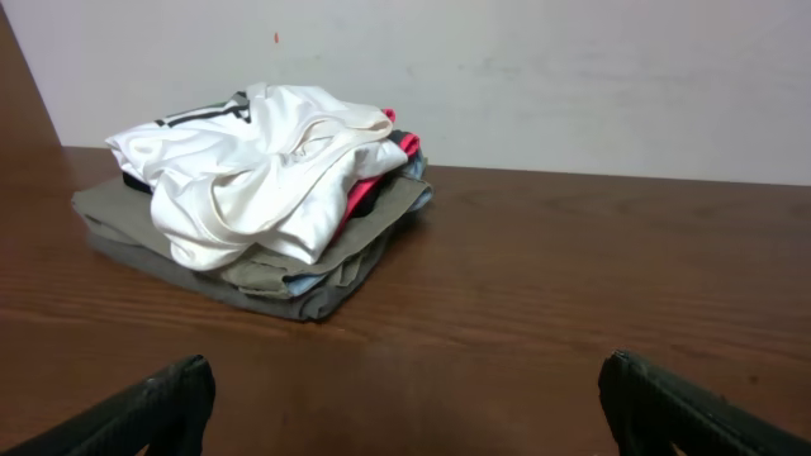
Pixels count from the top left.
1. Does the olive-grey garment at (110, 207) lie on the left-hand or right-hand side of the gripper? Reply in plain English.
From the hand's current position, the olive-grey garment at (110, 207) is to the left.
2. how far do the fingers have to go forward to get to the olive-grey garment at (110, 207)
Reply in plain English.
Along the tool axis, the olive-grey garment at (110, 207) sits beyond the tool tip by 26.2 centimetres.
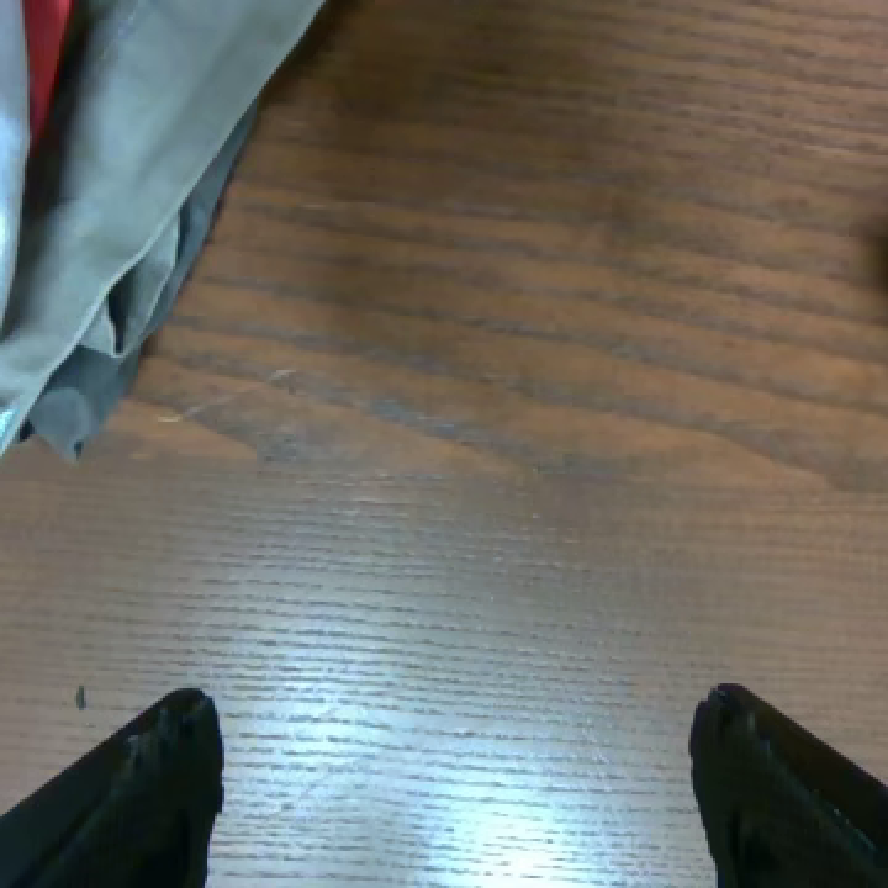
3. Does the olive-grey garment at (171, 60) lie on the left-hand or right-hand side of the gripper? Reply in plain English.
From the hand's current position, the olive-grey garment at (171, 60) is to the left.
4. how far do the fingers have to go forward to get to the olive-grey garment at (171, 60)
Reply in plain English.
Along the tool axis, the olive-grey garment at (171, 60) sits beyond the tool tip by 10.5 centimetres.
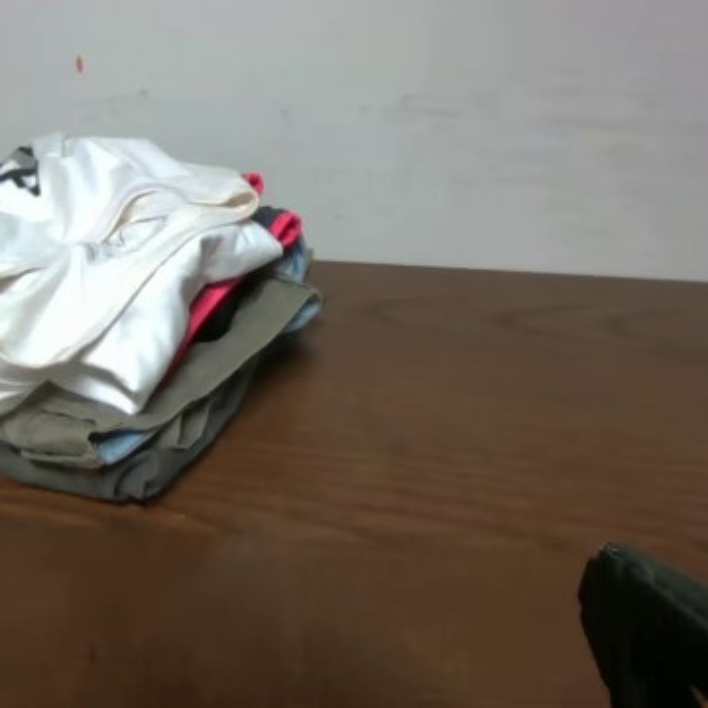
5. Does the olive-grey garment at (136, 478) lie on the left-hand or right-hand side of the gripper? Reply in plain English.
From the hand's current position, the olive-grey garment at (136, 478) is to the left.
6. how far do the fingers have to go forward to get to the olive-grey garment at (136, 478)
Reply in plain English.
Along the tool axis, the olive-grey garment at (136, 478) sits beyond the tool tip by 18.3 centimetres.
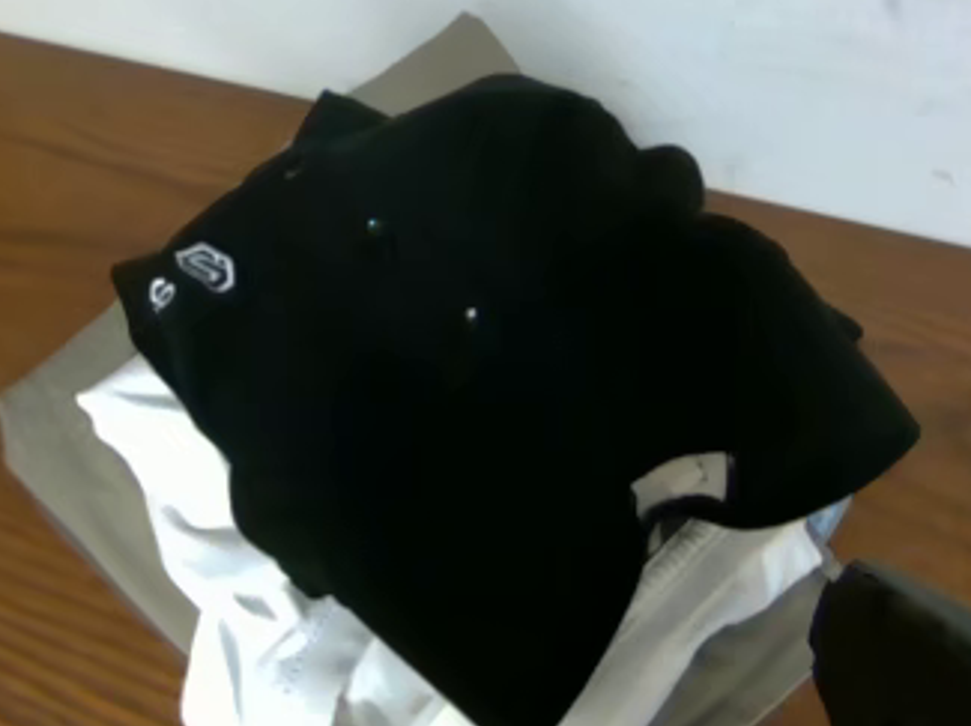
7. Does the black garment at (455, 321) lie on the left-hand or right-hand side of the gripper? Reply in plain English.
From the hand's current position, the black garment at (455, 321) is to the right.
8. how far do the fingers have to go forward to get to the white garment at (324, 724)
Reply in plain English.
Along the tool axis, the white garment at (324, 724) sits beyond the tool tip by 12.8 centimetres.
